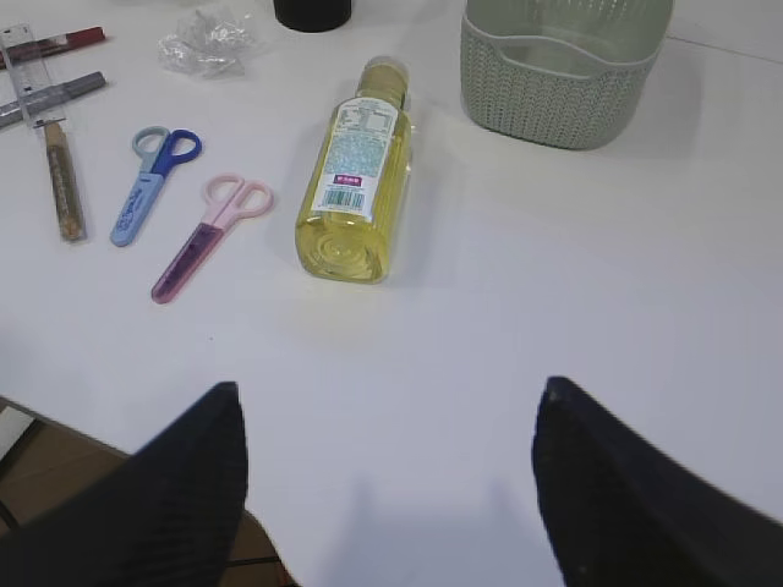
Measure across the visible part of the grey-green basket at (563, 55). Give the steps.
Real span ≈ 14.2 cm
Opposite edges: (460, 75), (647, 75)
Span in pixels = 647 − 460 = 187 px
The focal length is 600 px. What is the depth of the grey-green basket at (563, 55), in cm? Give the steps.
Distance = focal length × real span ÷ span in pixels = 600 × 14.2 ÷ 187 = 45.6 cm
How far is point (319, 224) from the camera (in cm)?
37.3
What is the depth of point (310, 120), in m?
0.52
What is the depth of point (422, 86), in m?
0.56
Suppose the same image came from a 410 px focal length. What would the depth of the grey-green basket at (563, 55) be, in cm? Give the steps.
Distance = focal length × real span ÷ span in pixels = 410 × 14.2 ÷ 187 = 31.1 cm
